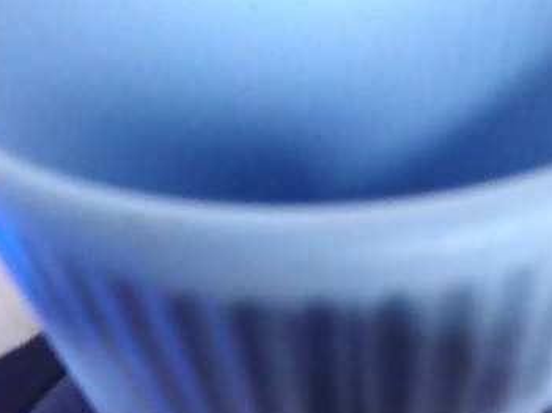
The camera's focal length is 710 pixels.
Question: depth of the surface at <513, 87>
In mm, please.
Answer: It's roughly 103mm from the lens.

Question: Give the pixel coordinates of the cup.
Answer: <334, 165>

